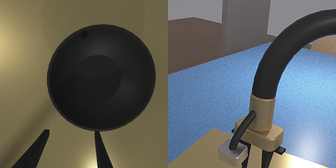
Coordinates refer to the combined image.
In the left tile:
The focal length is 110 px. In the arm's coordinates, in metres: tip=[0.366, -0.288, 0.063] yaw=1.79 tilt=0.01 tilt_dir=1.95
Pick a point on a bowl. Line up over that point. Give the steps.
Bowl: at (101, 77)
Where the gripper would land: (75, 112)
Error right in the image ≈ 0.033 m
Error up in the image ≈ 0.041 m
Image right, in the arm's axes = (cos(yaw), sin(yaw)) = (cos(1.79), sin(1.79)) = (-0.217, 0.976)
Image up, in the arm's axes = (-sin(yaw), cos(yaw)) = (-0.976, -0.217)
Move = error right × image right + error up × image up = 0.033 × (-0.217, 0.976) + 0.041 × (-0.976, -0.217) = (-0.047, 0.023) m
New position = tip + move = (0.366, -0.288) + (-0.047, 0.023) = (0.319, -0.265) m
Distance to move = √((-0.047)² + 0.023²) = 0.052 m
Already lined up (within 0.02 m)? 0.052 ≥ 0.02, so no
